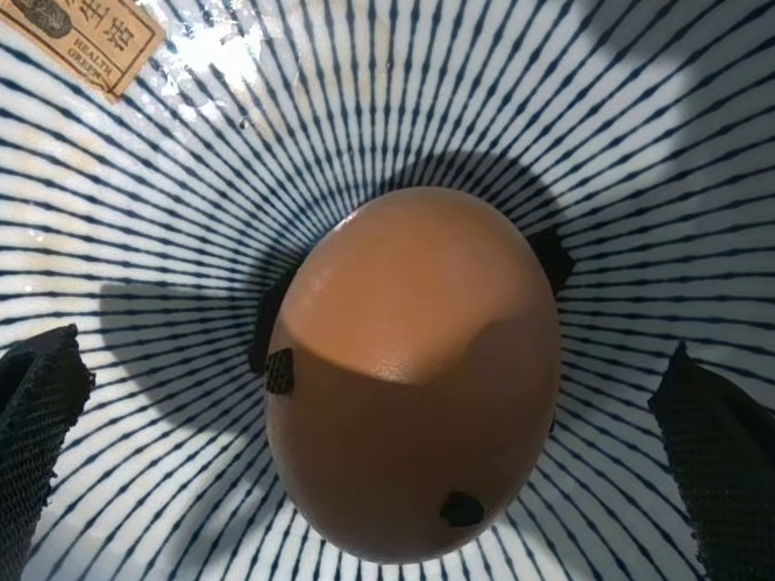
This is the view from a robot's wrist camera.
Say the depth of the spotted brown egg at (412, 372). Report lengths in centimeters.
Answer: Approx. 10cm
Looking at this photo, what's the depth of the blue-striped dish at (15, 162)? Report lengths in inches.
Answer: Approx. 5in
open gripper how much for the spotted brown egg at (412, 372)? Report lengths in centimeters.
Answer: Approx. 4cm
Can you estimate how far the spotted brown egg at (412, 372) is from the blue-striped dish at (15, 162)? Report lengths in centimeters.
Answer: Approx. 7cm
